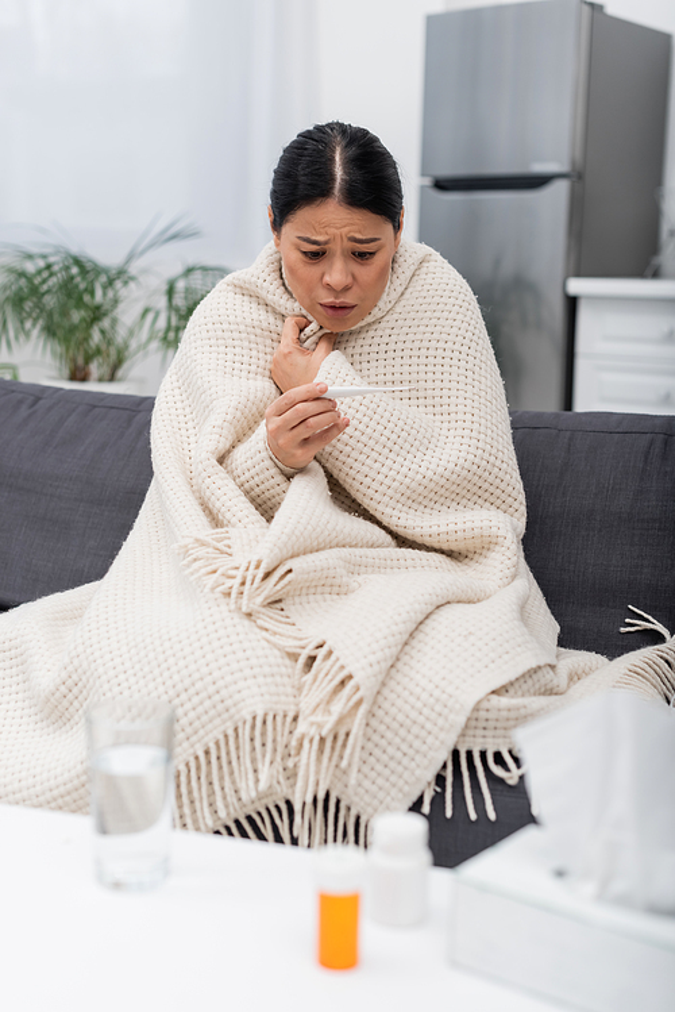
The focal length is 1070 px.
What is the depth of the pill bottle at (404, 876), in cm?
74.6
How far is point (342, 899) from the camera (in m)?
0.704
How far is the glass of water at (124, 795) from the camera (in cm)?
79.7
